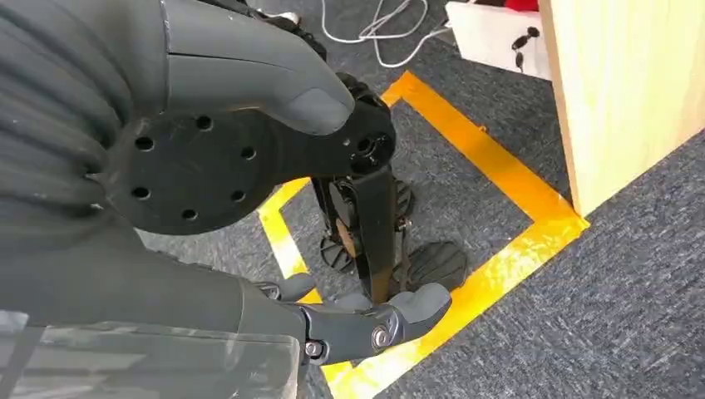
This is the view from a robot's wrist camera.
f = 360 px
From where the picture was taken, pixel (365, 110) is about 330 mm away.
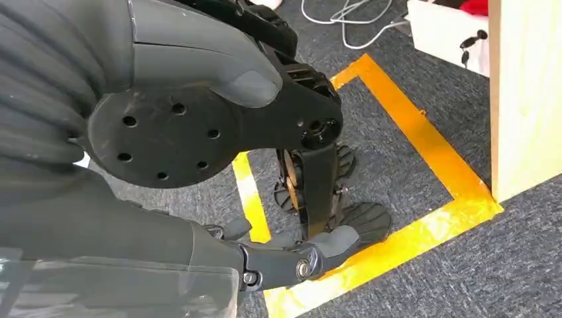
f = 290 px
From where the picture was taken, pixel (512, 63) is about 293 mm away.
